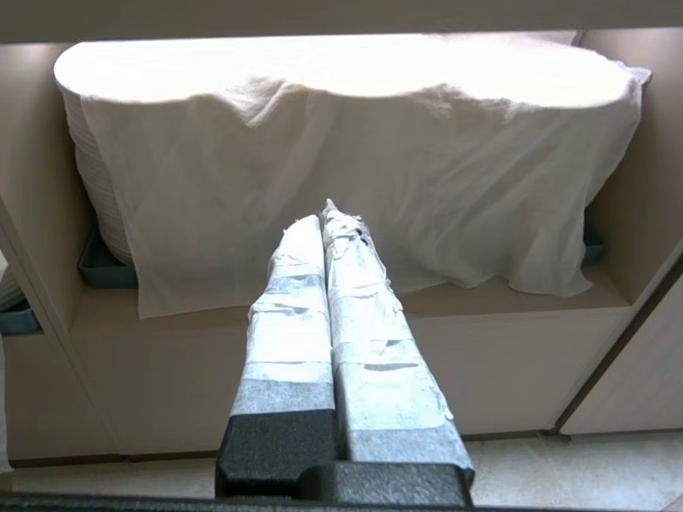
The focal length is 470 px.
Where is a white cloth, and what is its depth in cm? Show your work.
Location: (340, 171)
Endpoints: (84, 181), (617, 166)
Apparent size = √((617 - 84)² + (181 - 166)²) = 533 px
Actual size ≈ 71.7 cm
Distance from the camera = focal length × actual size / apparent size = 470 × 71.7 / 533 = 63.2 cm
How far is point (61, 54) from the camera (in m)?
0.61
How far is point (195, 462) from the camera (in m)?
0.90
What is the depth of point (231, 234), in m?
0.64
